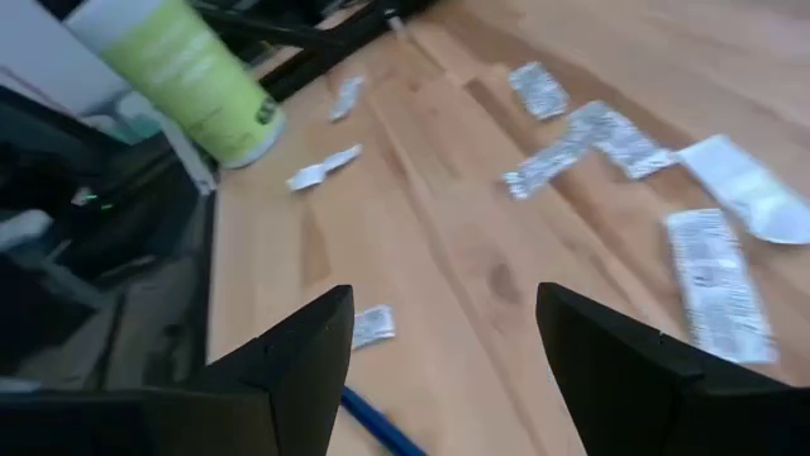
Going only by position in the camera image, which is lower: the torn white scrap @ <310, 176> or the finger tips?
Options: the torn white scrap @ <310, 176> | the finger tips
the finger tips
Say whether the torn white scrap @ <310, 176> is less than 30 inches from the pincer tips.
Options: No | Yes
Yes
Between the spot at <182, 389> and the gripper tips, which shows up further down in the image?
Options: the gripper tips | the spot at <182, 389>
the spot at <182, 389>
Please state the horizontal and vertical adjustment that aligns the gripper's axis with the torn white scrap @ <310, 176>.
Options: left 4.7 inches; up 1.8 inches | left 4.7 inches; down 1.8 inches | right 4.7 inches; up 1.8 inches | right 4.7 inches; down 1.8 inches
left 4.7 inches; down 1.8 inches
